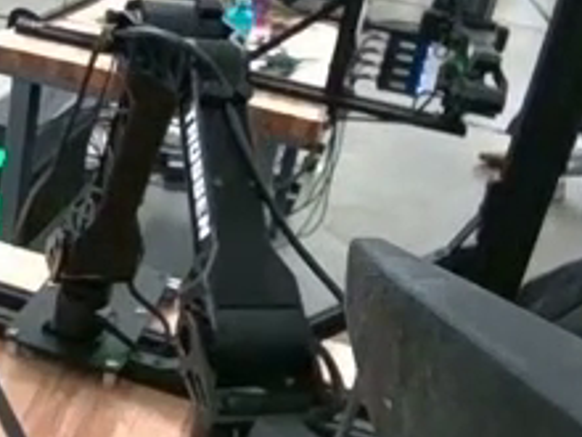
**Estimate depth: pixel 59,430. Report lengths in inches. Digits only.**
31.3

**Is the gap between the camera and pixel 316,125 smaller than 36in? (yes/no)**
no

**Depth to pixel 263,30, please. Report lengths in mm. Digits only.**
2219

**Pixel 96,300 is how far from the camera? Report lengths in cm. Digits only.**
88.5

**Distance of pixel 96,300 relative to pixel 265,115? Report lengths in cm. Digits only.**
98.2

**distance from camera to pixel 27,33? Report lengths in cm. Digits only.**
199.1

